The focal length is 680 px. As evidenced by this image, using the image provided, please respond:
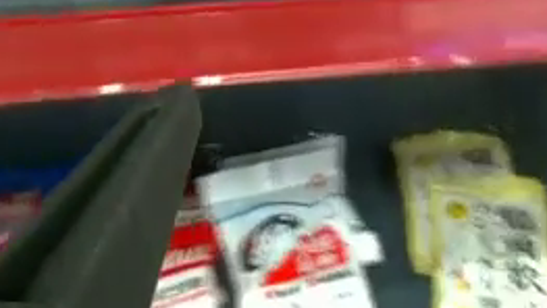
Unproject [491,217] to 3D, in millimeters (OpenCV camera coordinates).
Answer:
(239, 71, 723)

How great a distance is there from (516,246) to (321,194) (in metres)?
0.214

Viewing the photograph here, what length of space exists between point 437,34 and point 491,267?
15.78 inches

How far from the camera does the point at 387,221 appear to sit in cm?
76.6

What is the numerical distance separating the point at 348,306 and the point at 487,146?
278 millimetres

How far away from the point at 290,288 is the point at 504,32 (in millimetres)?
401

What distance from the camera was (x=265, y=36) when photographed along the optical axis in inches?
13.68

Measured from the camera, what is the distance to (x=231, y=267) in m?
0.703

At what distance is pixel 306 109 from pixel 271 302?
238 mm

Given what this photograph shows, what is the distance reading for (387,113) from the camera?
816 millimetres

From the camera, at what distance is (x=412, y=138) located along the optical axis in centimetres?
82.9

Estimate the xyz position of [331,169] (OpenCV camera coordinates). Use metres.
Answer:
(0.068, 0.018, 0.756)

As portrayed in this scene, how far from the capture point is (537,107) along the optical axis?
0.816 meters

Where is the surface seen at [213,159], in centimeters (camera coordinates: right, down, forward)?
(-6.5, 0.7, 84.2)

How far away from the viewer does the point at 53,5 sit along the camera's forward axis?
0.350 metres

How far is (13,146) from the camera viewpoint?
825mm

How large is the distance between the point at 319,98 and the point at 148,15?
47.1cm

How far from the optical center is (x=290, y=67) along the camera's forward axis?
0.352m
